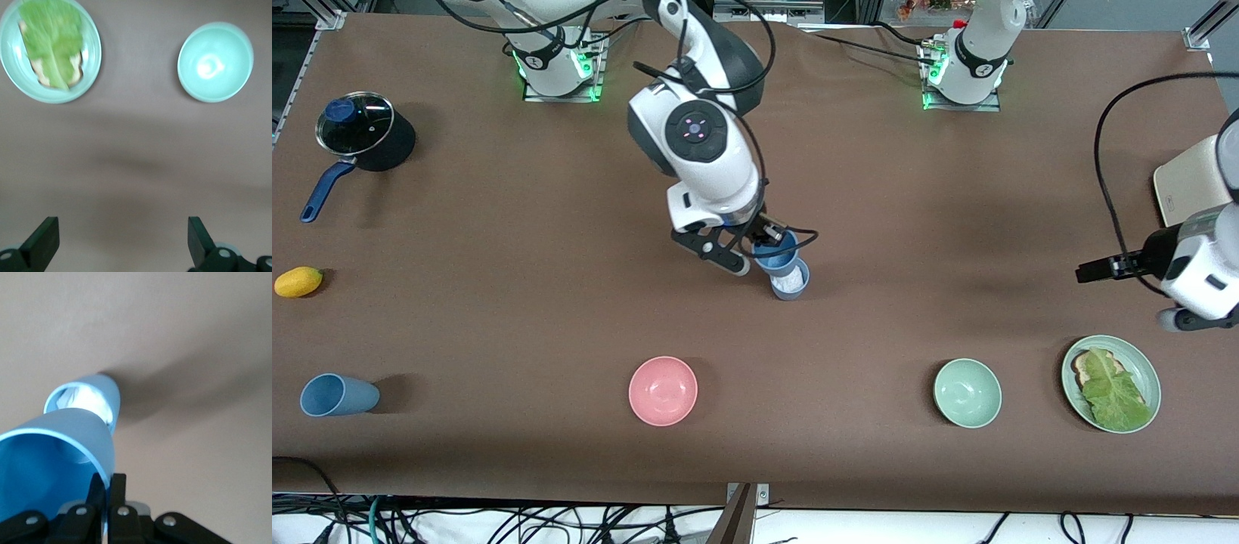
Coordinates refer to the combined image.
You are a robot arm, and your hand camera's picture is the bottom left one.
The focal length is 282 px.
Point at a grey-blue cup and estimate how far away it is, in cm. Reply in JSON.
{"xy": [101, 395], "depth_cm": 30.6}
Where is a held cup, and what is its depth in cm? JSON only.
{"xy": [33, 475], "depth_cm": 19.5}
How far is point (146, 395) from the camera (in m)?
0.388
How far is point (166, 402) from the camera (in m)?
0.388
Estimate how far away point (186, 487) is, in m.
0.417
